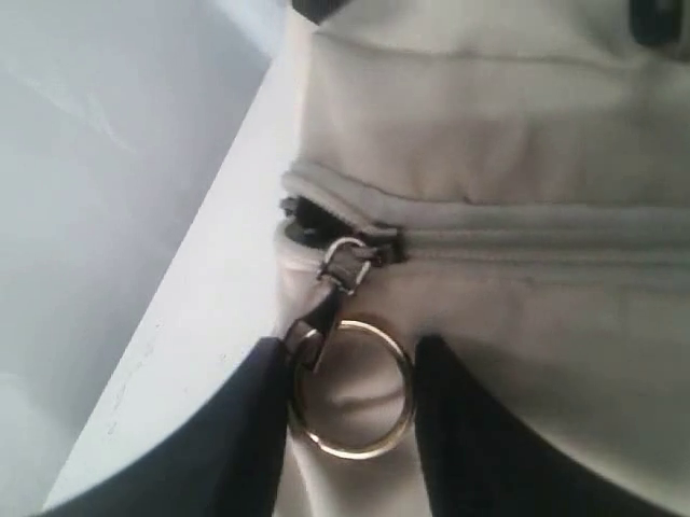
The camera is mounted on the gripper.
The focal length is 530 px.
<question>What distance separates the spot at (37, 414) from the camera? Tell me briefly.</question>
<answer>Maybe 498 millimetres.</answer>
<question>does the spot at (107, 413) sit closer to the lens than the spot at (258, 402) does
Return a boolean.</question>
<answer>False</answer>
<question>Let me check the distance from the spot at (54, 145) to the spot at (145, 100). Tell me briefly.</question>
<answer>Straight line: 117 millimetres.</answer>
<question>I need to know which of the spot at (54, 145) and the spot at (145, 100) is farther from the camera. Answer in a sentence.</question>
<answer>The spot at (145, 100) is the farther one.</answer>
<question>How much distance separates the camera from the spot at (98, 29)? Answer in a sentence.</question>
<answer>I'd say 538 millimetres.</answer>
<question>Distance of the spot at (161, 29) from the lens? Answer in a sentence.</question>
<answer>The camera is 603 millimetres from the spot at (161, 29).</answer>
